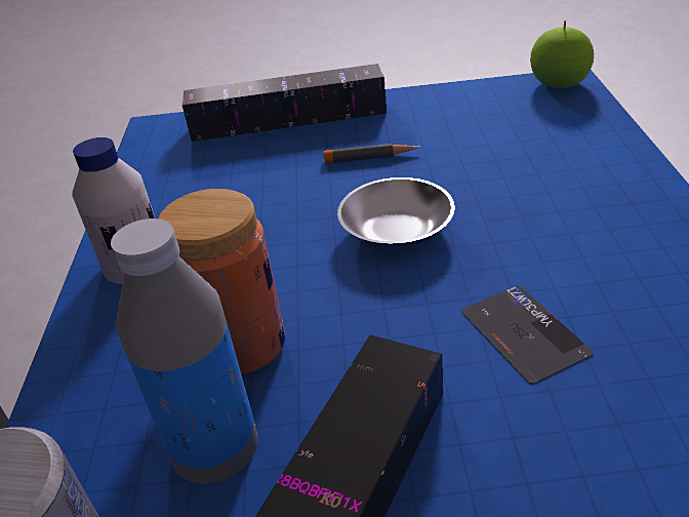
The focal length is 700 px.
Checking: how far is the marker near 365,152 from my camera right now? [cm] About 70.5 centimetres.
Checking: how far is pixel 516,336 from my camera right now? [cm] About 49.4 centimetres.
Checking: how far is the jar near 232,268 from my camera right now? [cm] About 43.4 centimetres.
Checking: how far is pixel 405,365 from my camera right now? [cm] About 43.1 centimetres.
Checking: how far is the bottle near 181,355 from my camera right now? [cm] About 36.3 centimetres.
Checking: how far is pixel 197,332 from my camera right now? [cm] About 36.2 centimetres.
